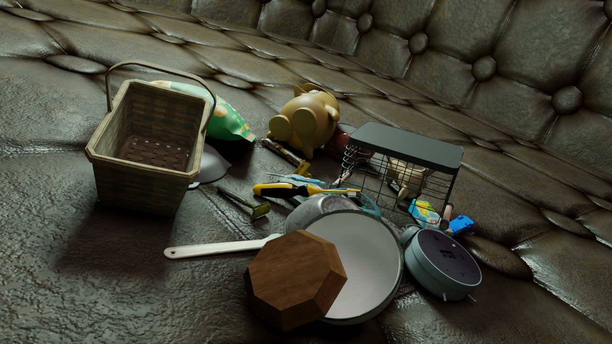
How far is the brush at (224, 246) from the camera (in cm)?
63.7
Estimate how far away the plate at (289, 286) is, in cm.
53.6
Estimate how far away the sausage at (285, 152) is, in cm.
101.7
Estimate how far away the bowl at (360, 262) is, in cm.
57.4
